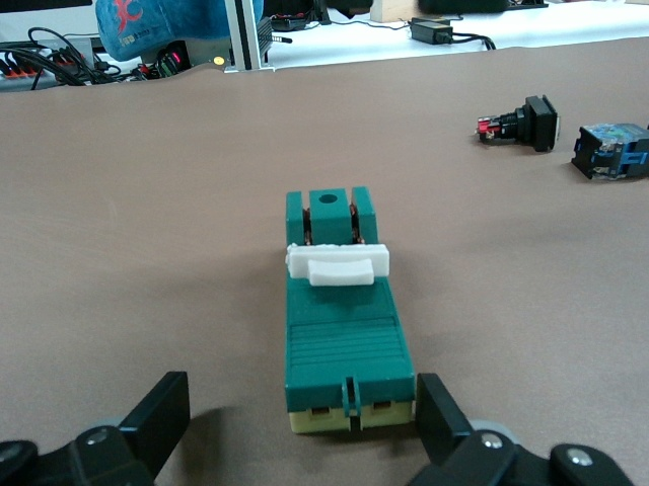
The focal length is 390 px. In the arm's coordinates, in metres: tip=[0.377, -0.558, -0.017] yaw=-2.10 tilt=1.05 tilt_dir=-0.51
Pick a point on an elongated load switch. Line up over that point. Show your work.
Elongated load switch: at (347, 327)
Going straight down, the gripper lands at: (302, 395)
Gap right in the image ≈ 0.020 m
Gap up in the image ≈ 0.004 m
Image right, in the arm's axes = (cos(yaw), sin(yaw)) = (cos(-2.10), sin(-2.10)) = (-0.505, -0.863)
Image up, in the arm's axes = (-sin(yaw), cos(yaw)) = (0.863, -0.505)
Move = gap right × image right + gap up × image up = 0.020 × (-0.505, -0.863) + 0.004 × (0.863, -0.505) = (-0.007, -0.019) m
Target = tip + move = (0.377, -0.558) + (-0.007, -0.019) = (0.370, -0.577) m
Length of the move = √((-0.007)² + (-0.019)²) = 0.02025 m
Lined up to begin with (within 0.02 m)? 0.02025 ≥ 0.02, so no
